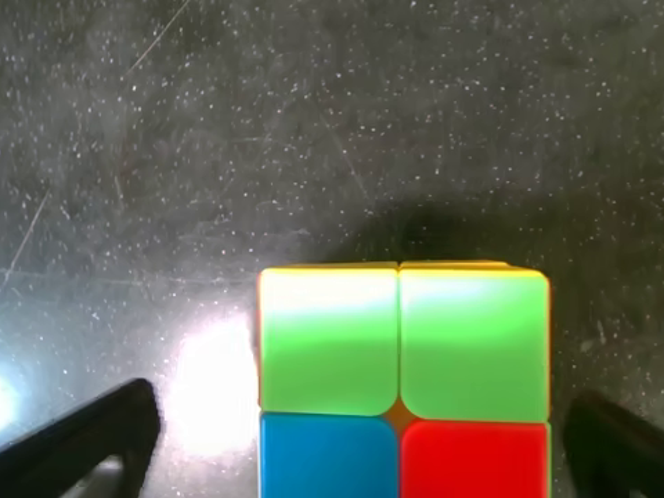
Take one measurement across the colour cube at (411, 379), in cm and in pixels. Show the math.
Real size ≈ 5.0 cm
Edges: (260, 379), (548, 379)
Size in the image = 548 − 260 = 288 px
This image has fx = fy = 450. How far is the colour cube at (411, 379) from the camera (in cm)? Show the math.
Depth = focal length × real size ÷ size in the image = 450 × 5.0 ÷ 288 = 7.8 cm
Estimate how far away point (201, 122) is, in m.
0.136
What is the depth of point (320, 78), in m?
0.133
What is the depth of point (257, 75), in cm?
13.5
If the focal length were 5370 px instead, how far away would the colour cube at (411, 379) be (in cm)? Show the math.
Depth = focal length × real size ÷ size in the image = 5370 × 5.0 ÷ 288 = 93.2 cm
